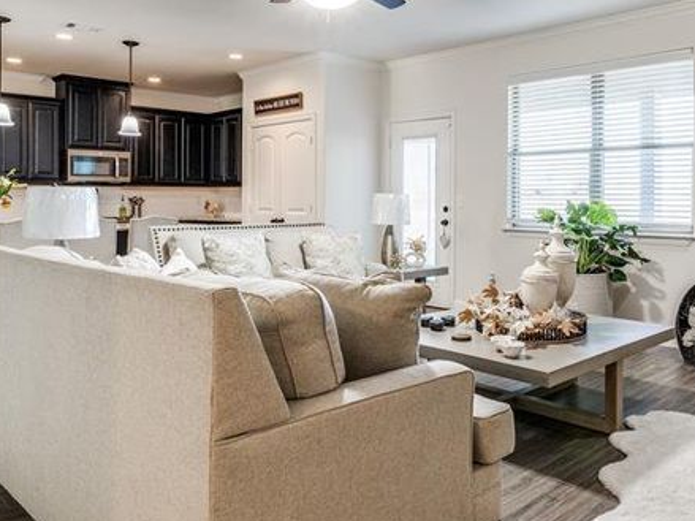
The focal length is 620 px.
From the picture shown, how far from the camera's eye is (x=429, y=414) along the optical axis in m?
1.85

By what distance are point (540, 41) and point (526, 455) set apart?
12.6 feet

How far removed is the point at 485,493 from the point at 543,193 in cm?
388

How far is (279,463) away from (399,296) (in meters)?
0.62

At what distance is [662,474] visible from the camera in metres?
2.57

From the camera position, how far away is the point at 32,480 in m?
2.40

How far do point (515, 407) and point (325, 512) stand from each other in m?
2.11

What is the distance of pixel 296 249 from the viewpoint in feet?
16.5

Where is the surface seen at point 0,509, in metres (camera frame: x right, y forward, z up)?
(-1.30, 2.76, -0.93)

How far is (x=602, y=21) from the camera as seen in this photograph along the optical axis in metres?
4.77

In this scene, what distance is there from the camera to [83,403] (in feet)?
6.53

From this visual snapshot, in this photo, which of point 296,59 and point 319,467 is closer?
point 319,467

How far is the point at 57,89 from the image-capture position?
7.97m

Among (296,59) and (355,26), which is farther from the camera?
(296,59)

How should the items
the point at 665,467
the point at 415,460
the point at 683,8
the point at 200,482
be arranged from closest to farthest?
the point at 200,482 → the point at 415,460 → the point at 665,467 → the point at 683,8

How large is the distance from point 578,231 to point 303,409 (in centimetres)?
367

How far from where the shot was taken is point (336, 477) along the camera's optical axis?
1654 millimetres

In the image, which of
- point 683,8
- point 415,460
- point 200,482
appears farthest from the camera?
point 683,8

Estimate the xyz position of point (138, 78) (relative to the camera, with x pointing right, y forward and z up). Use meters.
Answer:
(-2.57, 8.16, 2.33)

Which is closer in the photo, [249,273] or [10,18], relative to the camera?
[249,273]

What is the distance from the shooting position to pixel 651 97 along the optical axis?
4.57 metres

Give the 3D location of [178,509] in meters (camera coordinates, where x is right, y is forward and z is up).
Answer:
(-0.36, 1.56, -0.55)

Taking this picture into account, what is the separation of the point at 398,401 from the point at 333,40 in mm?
4820
